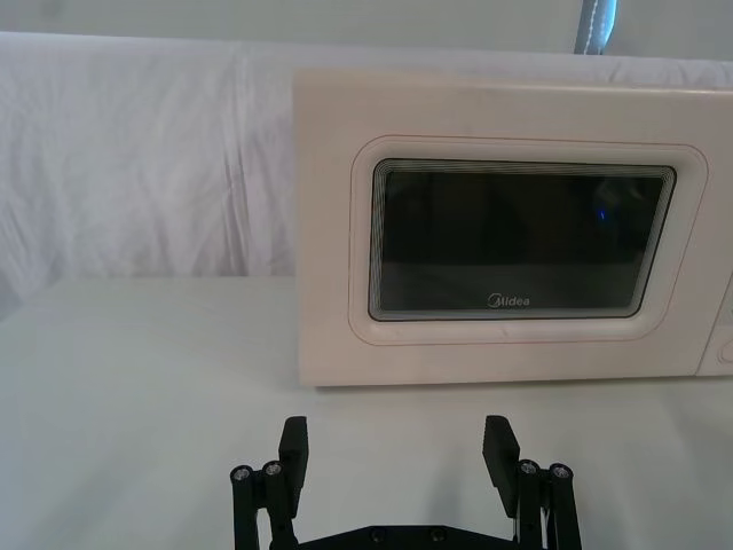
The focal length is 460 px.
how far away is point x=379, y=89 from the camera in this shot
(Unit: meters) Tell me briefly. Roughly 0.287 m from the viewpoint.
The microwave door at pixel x=521, y=241 — depth, in meters? Tell me briefly. Answer "unknown" if you can't see it. About 0.348 m.
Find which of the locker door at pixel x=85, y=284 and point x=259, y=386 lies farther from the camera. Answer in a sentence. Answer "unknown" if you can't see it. unknown
